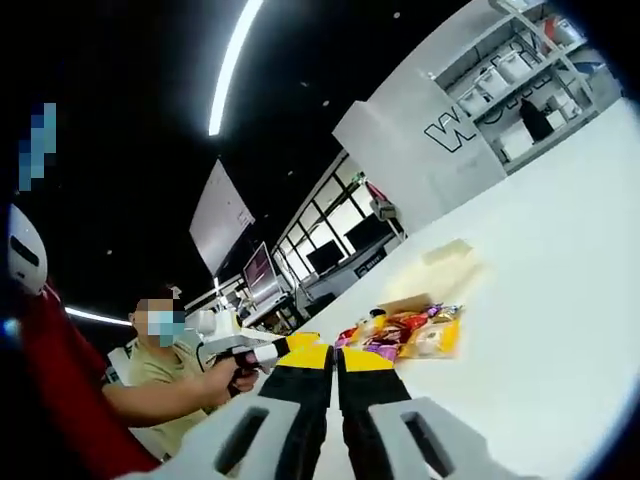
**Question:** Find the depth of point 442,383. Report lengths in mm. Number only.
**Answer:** 142

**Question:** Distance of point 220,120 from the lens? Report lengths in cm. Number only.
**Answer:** 149.7

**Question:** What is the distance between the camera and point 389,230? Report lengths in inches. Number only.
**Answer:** 121.3

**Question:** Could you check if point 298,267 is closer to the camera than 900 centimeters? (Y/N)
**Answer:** Y.

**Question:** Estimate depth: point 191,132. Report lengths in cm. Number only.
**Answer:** 157.4

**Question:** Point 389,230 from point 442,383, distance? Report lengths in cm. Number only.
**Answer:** 306.6

